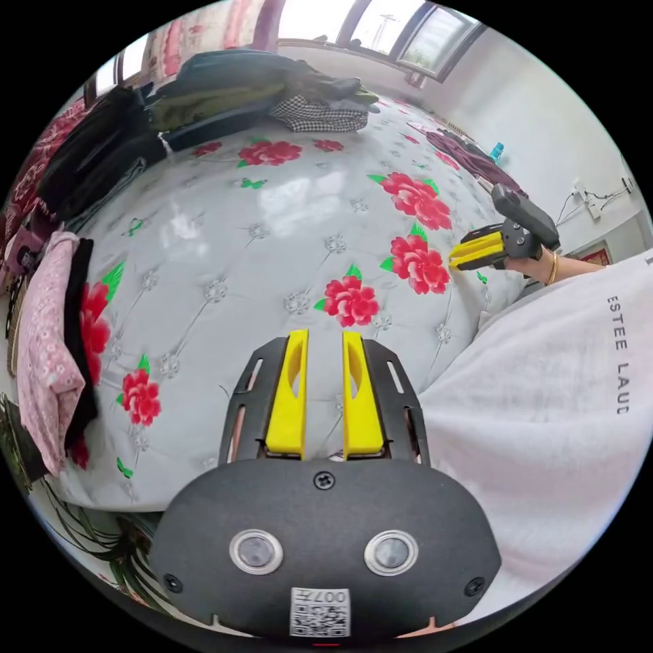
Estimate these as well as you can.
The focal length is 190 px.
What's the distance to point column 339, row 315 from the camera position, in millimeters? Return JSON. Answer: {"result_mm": 258}
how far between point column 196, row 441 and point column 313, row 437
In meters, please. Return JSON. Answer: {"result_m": 0.148}
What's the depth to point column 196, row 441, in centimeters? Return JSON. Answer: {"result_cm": 17.9}
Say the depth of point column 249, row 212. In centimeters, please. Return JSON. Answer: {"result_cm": 26.4}
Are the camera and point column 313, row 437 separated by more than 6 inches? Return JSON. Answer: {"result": true}
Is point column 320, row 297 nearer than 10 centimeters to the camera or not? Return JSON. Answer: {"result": false}
